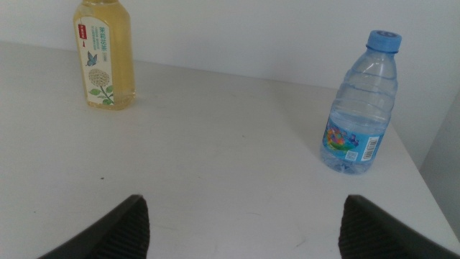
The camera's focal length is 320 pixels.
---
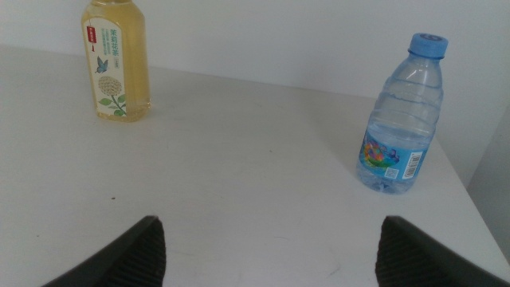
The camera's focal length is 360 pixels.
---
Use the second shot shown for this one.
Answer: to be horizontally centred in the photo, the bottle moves left.
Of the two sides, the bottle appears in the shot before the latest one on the right.
